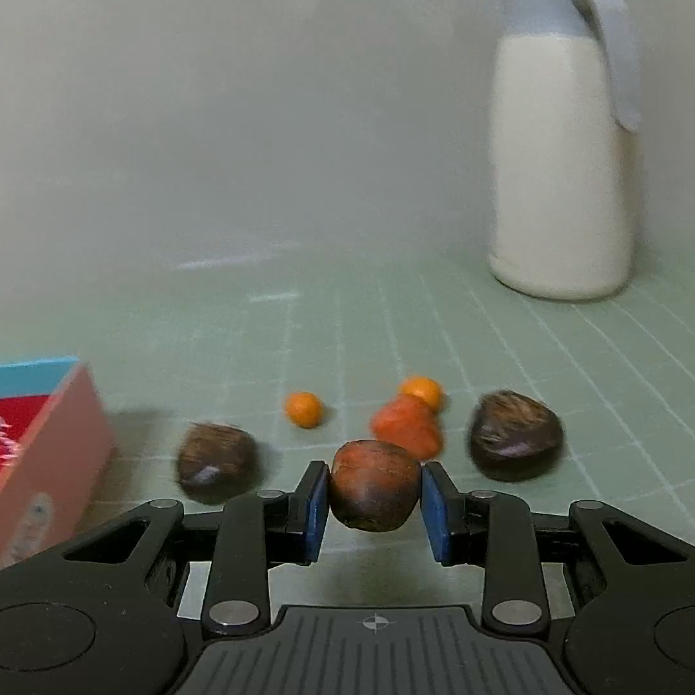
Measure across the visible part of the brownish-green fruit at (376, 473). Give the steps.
Physical size ≈ 2.6 cm
Edge pixels: (368, 530), (381, 441)
Size in the image = √((381 − 368)² + (530 − 441)²) = 90 px
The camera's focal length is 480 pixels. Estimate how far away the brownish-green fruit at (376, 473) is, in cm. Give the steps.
Distance from the camera = focal length × physical size ÷ size in the image = 480 × 2.6 ÷ 90 = 13.9 cm
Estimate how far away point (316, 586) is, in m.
0.167
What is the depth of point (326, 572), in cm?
17.3
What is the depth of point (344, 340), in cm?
33.3
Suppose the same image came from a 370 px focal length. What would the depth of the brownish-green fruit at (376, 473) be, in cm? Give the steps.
Distance from the camera = focal length × physical size ÷ size in the image = 370 × 2.6 ÷ 90 = 10.7 cm
